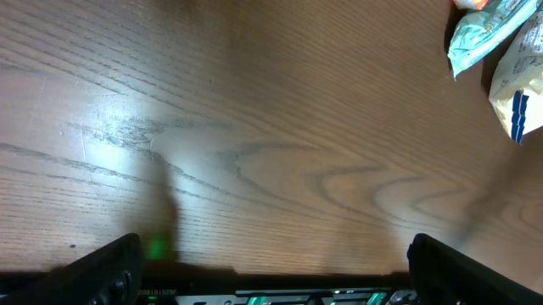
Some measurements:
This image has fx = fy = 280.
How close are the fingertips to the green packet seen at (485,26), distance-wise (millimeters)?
Roughly 319 millimeters.
